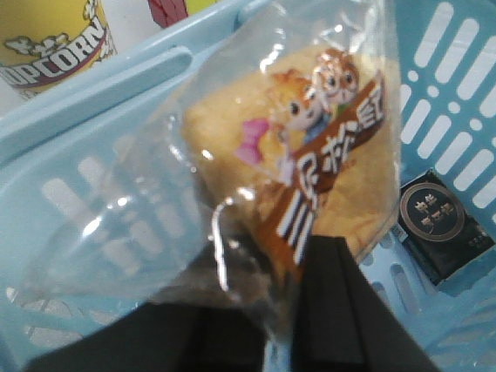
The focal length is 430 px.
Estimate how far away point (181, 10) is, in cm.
38.9
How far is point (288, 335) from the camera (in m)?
0.089
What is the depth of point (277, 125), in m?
0.108
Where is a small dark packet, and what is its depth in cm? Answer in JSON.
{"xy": [440, 235], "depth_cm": 32.0}
